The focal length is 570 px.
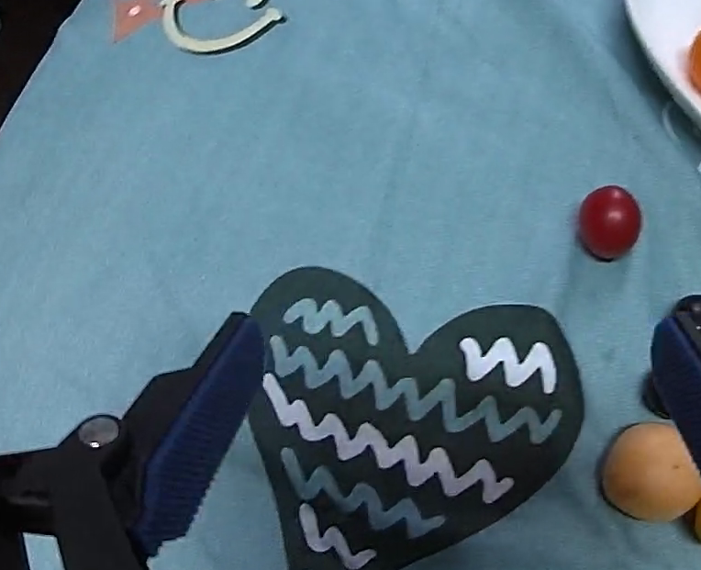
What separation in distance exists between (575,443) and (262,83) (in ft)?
0.77

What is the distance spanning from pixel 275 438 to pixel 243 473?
0.02m

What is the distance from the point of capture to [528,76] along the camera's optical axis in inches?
10.96

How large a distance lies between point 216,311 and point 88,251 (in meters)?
0.08

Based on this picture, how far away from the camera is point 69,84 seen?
0.954 feet

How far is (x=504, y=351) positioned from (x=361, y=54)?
17.4 cm

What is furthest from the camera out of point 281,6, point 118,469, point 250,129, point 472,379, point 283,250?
point 281,6

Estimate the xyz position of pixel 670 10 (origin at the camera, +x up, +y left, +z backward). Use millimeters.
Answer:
(168, -200, -282)

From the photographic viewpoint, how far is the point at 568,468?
0.21m

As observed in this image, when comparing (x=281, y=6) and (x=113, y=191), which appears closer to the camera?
(x=113, y=191)

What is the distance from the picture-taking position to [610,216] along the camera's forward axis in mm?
228

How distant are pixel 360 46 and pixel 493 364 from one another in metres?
0.18

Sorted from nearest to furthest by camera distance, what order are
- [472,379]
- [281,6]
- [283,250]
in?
[472,379]
[283,250]
[281,6]

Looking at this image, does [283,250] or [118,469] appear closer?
[118,469]

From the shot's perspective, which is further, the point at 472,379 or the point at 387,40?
the point at 387,40

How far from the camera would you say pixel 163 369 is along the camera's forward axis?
0.790 feet

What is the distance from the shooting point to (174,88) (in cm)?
28.6

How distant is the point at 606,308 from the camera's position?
9.29 inches

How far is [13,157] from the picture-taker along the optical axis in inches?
10.89

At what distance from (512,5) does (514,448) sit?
0.812 feet

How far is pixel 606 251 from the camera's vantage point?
0.23m

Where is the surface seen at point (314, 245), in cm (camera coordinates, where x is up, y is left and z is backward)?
(1.8, 1.6, -25.5)

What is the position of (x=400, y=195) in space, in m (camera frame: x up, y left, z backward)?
(0.041, -0.023, -0.260)
